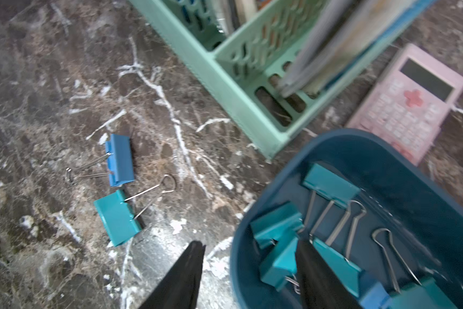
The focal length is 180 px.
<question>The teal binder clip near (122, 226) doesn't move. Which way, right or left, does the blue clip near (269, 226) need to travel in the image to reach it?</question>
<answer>Left</answer>
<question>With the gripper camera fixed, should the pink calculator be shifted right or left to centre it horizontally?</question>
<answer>Left</answer>
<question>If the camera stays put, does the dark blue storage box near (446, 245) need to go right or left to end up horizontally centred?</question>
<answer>Left</answer>
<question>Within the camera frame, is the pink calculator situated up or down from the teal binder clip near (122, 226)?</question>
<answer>Up</answer>
